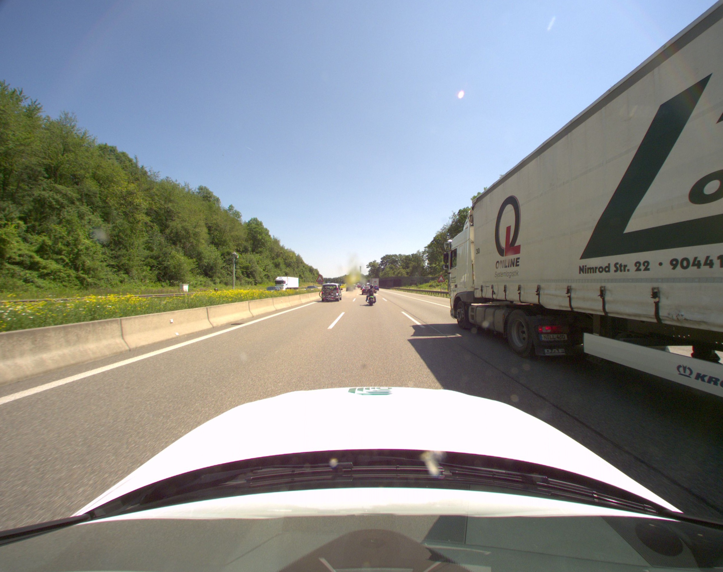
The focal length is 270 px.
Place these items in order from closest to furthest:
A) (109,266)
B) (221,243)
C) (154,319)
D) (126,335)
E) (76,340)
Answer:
1. (76,340)
2. (126,335)
3. (154,319)
4. (109,266)
5. (221,243)

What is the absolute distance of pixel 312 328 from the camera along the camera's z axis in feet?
32.8

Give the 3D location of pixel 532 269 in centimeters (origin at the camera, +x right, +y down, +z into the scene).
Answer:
(319, -27, 521)

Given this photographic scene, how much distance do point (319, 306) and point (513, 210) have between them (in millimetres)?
16534

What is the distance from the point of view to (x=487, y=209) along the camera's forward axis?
7343 millimetres

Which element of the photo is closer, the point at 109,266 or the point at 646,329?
the point at 646,329

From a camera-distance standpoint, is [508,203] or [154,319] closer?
[508,203]

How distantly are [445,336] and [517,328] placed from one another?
2.53 metres

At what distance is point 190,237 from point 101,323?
56.9m

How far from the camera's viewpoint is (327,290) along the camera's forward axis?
26.0m

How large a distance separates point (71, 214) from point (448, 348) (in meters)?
48.2

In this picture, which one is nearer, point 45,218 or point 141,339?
point 141,339

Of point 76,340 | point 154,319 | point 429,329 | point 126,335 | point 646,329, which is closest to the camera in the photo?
point 646,329

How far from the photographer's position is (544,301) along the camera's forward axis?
15.8ft

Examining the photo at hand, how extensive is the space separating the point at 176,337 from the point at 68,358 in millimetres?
2887

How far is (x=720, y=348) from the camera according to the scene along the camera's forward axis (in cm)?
287

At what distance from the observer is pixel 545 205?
479 centimetres

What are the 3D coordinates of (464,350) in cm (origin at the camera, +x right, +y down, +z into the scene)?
(224, 150, 619)

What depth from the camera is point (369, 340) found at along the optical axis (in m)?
7.58

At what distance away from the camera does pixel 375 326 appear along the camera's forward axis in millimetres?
10155

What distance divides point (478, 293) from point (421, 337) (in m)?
2.12

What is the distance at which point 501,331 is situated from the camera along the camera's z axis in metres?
6.66

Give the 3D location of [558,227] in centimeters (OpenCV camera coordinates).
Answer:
(317, -92, 447)
